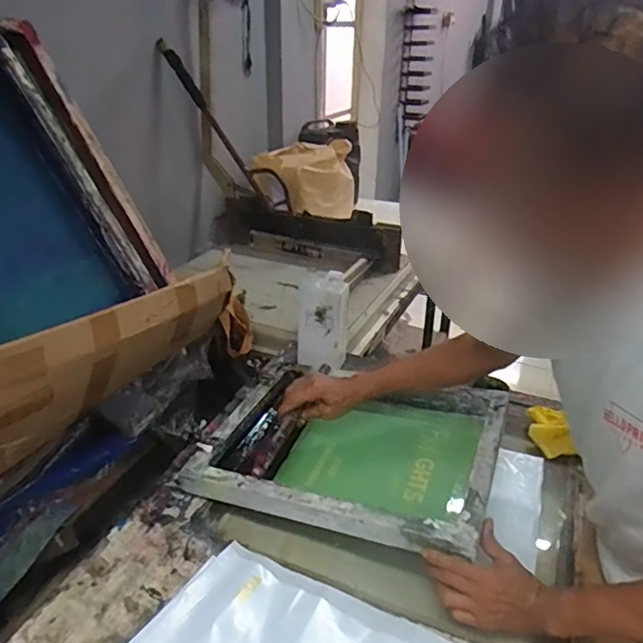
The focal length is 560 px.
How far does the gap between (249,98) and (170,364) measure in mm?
1115

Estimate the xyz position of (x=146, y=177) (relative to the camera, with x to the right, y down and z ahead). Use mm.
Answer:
(-520, -429, 1671)

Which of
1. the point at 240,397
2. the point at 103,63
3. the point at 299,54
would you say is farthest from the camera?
the point at 299,54

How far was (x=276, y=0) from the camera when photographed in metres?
1.881

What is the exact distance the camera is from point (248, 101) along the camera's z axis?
1.928 meters

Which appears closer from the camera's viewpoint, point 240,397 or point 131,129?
point 240,397

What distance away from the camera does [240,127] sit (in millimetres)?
1919

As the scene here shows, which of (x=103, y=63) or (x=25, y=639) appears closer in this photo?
(x=25, y=639)

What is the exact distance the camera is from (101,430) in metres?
1.129

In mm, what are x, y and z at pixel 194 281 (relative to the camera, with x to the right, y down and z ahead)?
(-213, -67, 941)

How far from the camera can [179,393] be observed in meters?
1.202

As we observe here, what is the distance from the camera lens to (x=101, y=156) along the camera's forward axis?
111.6 centimetres

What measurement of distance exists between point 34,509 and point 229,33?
1.458 meters

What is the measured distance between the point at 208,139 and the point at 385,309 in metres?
0.775

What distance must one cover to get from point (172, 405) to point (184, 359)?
0.100 meters

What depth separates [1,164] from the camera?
3.482ft

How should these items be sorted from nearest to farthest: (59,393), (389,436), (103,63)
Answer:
(59,393) < (389,436) < (103,63)

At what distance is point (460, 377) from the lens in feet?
3.128

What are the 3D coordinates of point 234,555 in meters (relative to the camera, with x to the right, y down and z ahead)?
(-0.122, 0.326, 0.784)

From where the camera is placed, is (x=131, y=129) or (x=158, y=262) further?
(x=131, y=129)

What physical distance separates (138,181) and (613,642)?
1.545m

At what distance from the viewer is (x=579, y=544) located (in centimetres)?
82.9

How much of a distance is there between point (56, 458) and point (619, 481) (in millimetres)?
939
